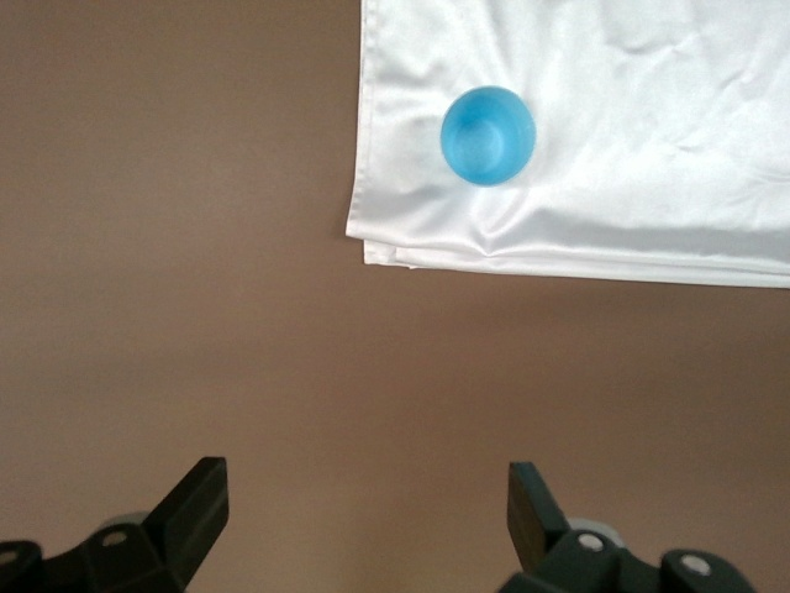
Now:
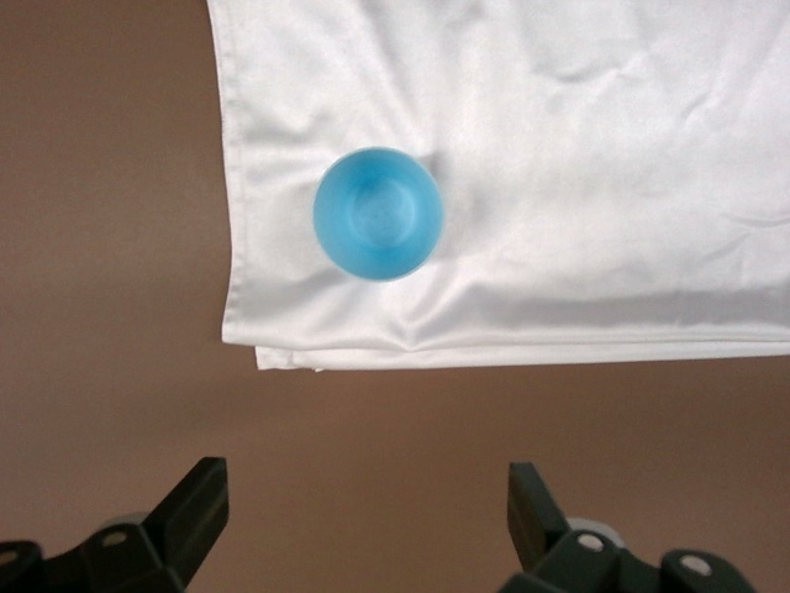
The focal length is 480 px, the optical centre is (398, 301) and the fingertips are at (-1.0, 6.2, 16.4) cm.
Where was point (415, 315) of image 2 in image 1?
[493, 228]
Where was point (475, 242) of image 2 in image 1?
[545, 176]
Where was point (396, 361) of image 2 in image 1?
[475, 264]
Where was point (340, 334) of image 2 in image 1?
[434, 237]
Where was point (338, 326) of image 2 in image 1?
[434, 231]
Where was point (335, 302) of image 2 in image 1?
[433, 212]
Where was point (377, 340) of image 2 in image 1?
[462, 245]
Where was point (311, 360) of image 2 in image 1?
[409, 256]
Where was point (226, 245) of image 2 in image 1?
[352, 161]
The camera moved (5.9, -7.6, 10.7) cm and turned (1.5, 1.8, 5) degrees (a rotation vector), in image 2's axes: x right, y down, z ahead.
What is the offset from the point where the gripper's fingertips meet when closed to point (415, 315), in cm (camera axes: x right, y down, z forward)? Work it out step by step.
Match in image 1: (493, 228)
Lens distortion: small
Without the rotation = (493, 228) rotated by (-1.5, -1.8, -5) degrees = (471, 234)
Shift in y = 234 - 315 = -81 px
Pixels from centre = 234 - 301 = -67 px
Depth = (focal length · move down - pixels from centre · move ahead) / shift = (480 · (-7.6) - (-67) · 10.7) / (-81) = (-3648 - (-716.9)) / (-81) = -2931.1 / (-81) = 36.2 cm
Right of the camera = (x - centre x) · depth / focal length = (415 - 398) · 36.2 / 480 = 1.3 cm
Down from the camera = (y - centre y) · depth / focal length = (315 - 301) · 36.2 / 480 = 1.1 cm
Offset = (right, down, depth) - fingertips = (1.3, 1.1, 36.2) - (-1.0, 6.2, 16.4) = (2.3, -5.1, 19.8) cm
Between the fingers? no
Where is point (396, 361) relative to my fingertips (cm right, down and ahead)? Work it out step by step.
Match in image 1: (475, 264)
Lens distortion: small
Without the rotation = (475, 264) rotated by (-1.5, -1.8, -5) degrees = (457, 271)
Shift in y = 271 - 361 = -90 px
Pixels from centre = 271 - 301 = -30 px
Depth = (focal length · move down - pixels from centre · move ahead) / shift = (480 · (-7.6) - (-30) · 10.7) / (-90) = (-3648 - (-321)) / (-90) = -3327 / (-90) = 37.0 cm
Right of the camera = (x - centre x) · depth / focal length = (396 - 398) · 37.0 / 480 = -0.2 cm
Down from the camera = (y - centre y) · depth / focal length = (361 - 301) · 37.0 / 480 = 4.6 cm
Offset = (right, down, depth) - fingertips = (-0.2, 4.6, 37.0) - (-1.0, 6.2, 16.4) = (0.8, -1.6, 20.6) cm
Between the fingers? no
